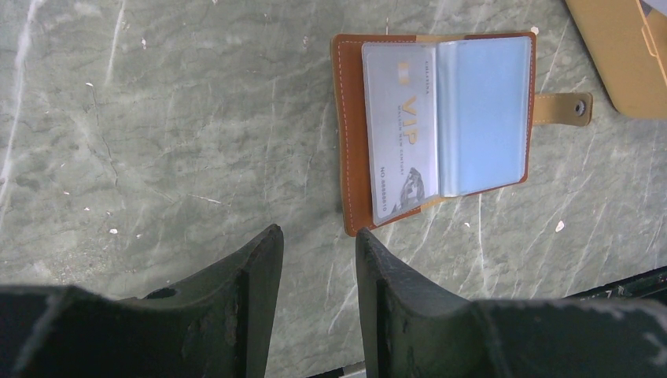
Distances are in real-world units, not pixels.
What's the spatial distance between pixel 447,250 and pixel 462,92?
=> about 0.111 m
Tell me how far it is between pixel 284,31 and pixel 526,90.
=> about 0.163 m
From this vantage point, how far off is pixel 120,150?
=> about 0.158 m
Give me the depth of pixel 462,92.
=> about 0.205 m
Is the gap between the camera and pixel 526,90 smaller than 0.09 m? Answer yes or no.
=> no
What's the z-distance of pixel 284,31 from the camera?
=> about 0.173 m
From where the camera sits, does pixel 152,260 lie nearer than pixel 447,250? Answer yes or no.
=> yes
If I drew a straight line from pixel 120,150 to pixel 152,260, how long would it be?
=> about 0.057 m
